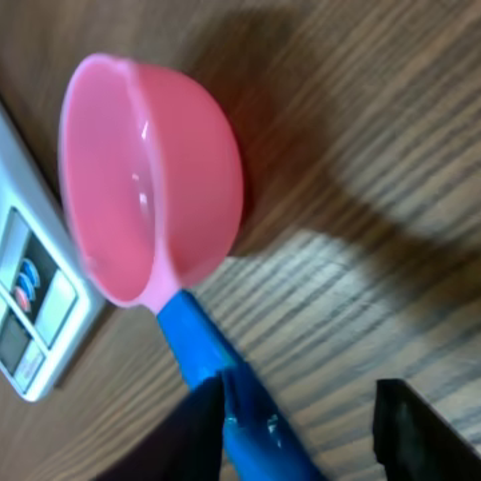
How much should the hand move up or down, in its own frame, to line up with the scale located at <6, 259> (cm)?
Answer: The TCP, moving up or down in the end effector's frame to center on the scale located at <6, 259>, needs to go 3.5 centimetres down.
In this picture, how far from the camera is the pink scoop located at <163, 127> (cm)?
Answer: About 11.0 centimetres.
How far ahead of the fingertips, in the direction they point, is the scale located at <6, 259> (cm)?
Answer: Roughly 13.3 centimetres ahead of the tips.
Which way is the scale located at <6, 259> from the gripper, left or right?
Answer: Easy: left.
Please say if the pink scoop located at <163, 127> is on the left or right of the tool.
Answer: Should be left.
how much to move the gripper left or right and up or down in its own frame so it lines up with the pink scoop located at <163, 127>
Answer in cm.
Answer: It's 3.6 centimetres to the left and 5.1 centimetres up in the gripper's frame.
